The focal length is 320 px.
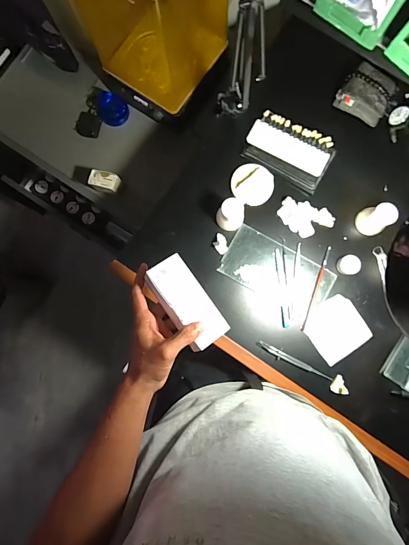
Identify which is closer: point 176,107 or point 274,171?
point 274,171

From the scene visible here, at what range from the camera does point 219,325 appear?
17.60 inches

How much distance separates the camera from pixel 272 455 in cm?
34.3

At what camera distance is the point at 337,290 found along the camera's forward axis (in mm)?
595

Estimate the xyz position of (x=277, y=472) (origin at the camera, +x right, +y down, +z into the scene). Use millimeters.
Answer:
(73, 198, 324)

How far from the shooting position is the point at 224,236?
0.601 metres

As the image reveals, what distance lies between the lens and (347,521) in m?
0.303

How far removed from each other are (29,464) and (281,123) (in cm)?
150.5

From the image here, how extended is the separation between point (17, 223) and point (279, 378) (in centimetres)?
129.5

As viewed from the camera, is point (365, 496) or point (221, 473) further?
point (365, 496)

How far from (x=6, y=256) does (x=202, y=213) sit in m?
1.163

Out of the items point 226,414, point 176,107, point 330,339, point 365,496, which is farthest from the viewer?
point 176,107

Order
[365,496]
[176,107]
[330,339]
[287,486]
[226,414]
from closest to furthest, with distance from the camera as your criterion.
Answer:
[287,486] → [365,496] → [226,414] → [330,339] → [176,107]

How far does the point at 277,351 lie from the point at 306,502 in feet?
0.957

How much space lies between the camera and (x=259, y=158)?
60.6cm

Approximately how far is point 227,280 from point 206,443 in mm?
277

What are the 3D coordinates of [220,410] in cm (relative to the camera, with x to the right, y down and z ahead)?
(2.3, 19.7, 46.4)

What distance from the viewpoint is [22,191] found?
1.081 meters

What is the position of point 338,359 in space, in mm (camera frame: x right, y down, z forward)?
(236, 152, 571)

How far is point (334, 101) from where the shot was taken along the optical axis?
60.6 centimetres

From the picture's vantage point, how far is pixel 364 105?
0.588 metres

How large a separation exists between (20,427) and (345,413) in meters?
1.303

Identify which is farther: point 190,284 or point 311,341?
point 311,341
